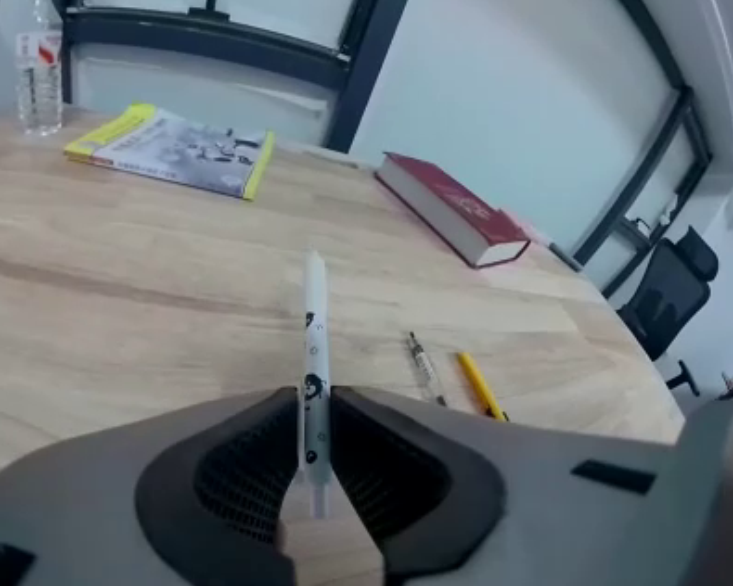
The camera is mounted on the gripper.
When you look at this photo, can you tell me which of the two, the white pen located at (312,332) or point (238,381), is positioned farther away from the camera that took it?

Point (238,381)

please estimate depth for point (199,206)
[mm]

256 mm

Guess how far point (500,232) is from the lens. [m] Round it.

0.44 m

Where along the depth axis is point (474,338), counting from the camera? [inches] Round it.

12 in

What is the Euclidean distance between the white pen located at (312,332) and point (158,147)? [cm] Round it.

35 cm

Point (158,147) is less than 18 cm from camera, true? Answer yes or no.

No

